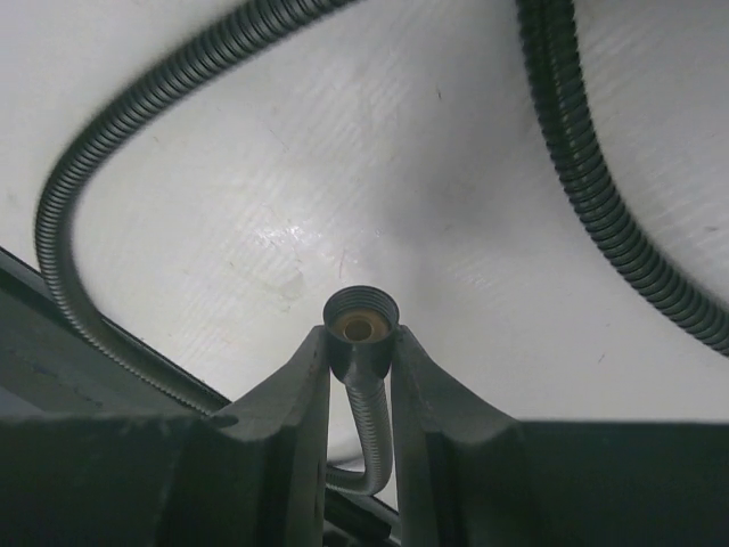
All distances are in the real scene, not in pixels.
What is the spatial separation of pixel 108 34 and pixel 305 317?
13.7cm

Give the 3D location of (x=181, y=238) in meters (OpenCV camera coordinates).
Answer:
(-0.086, -0.019, 0.207)

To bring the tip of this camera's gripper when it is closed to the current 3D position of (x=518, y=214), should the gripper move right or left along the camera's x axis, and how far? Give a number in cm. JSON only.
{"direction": "right", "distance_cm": 5.6}

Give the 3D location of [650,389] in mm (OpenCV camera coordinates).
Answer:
(125, 48, 193)

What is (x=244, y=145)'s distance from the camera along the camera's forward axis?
16.8 centimetres

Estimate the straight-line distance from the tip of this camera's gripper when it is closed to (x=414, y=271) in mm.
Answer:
46

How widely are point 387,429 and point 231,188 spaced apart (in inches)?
4.43

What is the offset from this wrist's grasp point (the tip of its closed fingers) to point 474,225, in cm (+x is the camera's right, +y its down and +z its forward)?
(4.2, -3.8, 1.5)

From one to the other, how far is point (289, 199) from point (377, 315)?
2.76 inches

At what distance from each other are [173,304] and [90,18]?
13.6cm

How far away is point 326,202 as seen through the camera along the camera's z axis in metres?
0.17

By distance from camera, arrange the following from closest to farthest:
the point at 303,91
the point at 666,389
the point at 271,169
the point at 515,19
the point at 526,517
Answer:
the point at 526,517 < the point at 515,19 < the point at 303,91 < the point at 271,169 < the point at 666,389

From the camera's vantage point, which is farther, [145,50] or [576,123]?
[145,50]

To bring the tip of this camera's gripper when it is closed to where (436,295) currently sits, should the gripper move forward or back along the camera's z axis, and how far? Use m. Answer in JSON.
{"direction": "forward", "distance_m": 0.041}

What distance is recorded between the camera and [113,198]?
0.20 m

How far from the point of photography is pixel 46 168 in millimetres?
199

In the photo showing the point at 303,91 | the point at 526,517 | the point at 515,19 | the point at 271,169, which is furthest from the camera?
the point at 271,169

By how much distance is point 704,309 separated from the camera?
0.509 feet

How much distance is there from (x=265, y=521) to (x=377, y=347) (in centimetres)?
7.1

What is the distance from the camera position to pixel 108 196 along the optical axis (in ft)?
0.66

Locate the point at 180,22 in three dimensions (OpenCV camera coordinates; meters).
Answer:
(-0.061, -0.084, 0.144)

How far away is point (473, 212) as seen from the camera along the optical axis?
161 mm

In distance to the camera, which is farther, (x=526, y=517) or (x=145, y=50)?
(x=145, y=50)

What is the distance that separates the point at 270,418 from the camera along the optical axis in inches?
2.91

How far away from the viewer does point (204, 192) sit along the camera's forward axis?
0.19 m

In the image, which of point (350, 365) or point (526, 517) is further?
point (350, 365)

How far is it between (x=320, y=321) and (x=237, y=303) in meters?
0.04
